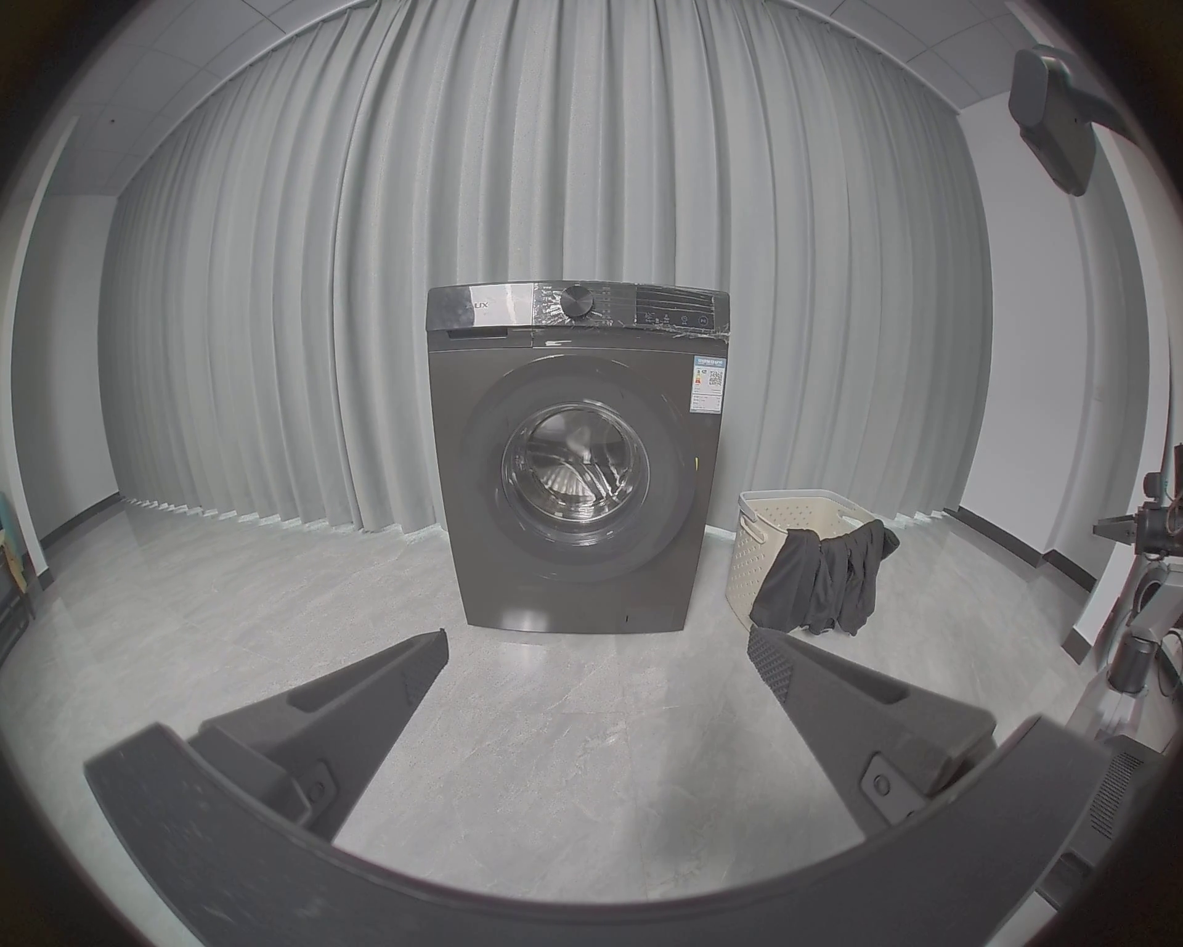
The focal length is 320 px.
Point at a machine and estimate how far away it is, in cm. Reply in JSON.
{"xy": [577, 399], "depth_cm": 58.7}
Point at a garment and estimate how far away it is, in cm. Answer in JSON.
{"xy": [819, 583], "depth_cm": 66.3}
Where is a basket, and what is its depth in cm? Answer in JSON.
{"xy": [753, 544], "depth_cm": 79.0}
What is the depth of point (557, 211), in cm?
93.1
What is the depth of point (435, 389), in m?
0.601
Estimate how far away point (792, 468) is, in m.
1.253
